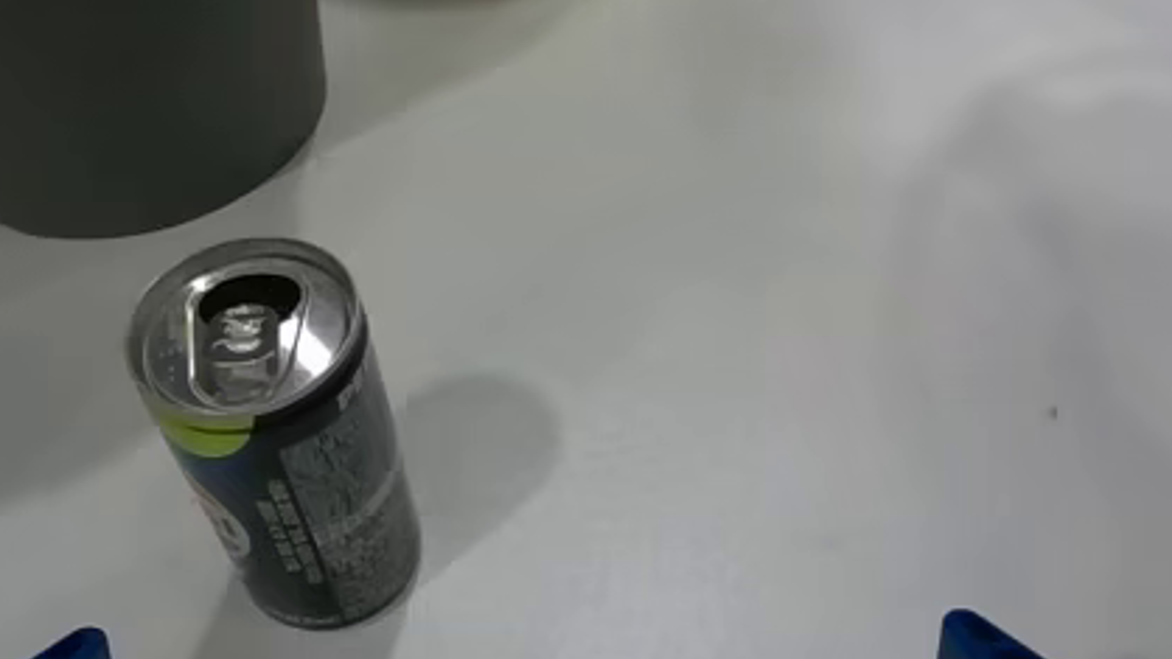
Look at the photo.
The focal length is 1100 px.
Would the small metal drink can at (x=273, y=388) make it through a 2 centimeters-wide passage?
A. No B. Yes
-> A.
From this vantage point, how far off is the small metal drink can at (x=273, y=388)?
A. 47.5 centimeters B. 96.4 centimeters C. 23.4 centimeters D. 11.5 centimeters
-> C.
